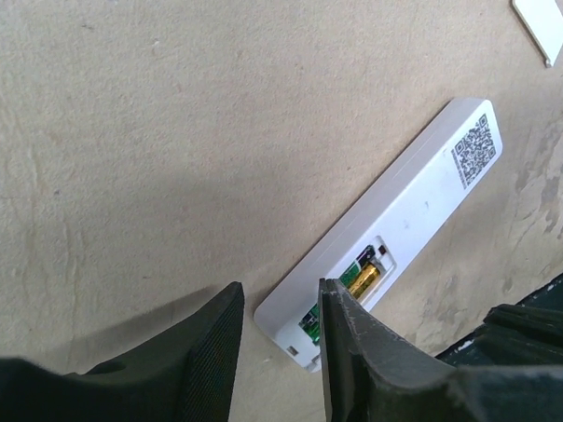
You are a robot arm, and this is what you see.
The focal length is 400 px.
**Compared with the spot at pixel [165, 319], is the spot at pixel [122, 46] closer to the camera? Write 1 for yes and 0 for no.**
1

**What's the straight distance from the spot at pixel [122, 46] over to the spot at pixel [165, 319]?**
around 0.093 m

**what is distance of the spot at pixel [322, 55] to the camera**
around 0.156 m

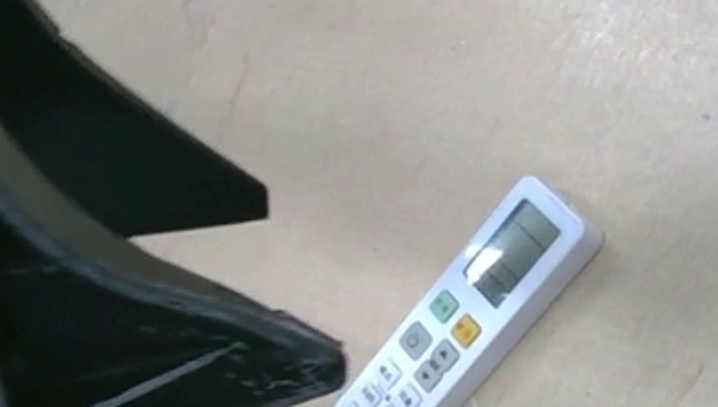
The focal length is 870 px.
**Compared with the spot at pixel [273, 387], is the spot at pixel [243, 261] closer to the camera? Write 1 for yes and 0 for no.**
0

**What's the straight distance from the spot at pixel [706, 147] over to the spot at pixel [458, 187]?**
around 0.103 m

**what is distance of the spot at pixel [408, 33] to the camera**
around 0.400 m

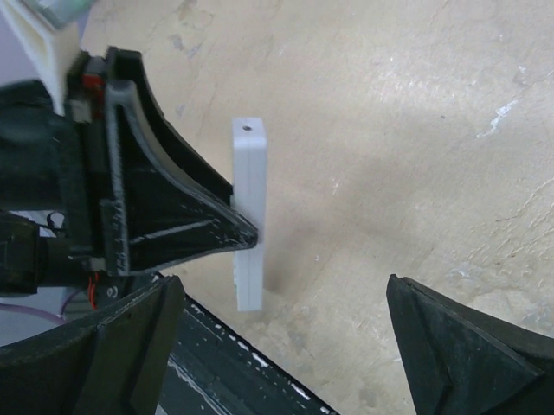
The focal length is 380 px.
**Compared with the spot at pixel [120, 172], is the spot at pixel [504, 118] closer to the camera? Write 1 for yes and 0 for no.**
0

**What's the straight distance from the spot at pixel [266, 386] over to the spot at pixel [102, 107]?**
around 0.249 m

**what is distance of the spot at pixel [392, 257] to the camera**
around 0.262 m

